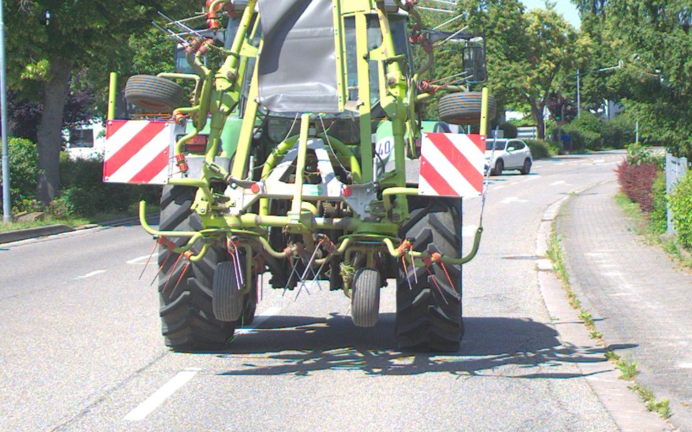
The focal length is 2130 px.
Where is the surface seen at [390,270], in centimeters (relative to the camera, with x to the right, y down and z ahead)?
(31, 37, 1466)

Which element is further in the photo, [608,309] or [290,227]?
[608,309]

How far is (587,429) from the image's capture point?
12.1m

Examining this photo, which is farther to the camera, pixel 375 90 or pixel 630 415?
pixel 375 90

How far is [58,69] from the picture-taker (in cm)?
4128

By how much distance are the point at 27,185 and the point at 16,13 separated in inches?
135

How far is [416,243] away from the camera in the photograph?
51.6 ft

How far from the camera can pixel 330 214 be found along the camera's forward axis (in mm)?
16008

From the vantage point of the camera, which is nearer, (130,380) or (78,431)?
(78,431)

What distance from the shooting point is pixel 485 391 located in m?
13.9

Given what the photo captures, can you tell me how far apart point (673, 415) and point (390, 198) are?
2881 mm

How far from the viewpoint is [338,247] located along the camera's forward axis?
16.1m

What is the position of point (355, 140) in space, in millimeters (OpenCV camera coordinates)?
(74, -573, 16245)

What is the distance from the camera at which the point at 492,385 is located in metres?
14.3

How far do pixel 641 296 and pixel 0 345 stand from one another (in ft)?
27.4

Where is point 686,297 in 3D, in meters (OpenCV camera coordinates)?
(3.59, 0.86, 22.46)

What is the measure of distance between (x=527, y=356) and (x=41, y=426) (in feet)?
17.6

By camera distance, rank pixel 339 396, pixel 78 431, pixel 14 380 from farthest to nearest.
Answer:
1. pixel 14 380
2. pixel 339 396
3. pixel 78 431

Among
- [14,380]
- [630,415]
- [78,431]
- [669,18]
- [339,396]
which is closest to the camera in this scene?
[78,431]

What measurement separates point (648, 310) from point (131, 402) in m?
8.69

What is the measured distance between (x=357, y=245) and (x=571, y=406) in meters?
1.92

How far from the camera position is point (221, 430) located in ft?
39.5

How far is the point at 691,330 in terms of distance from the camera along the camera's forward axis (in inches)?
727
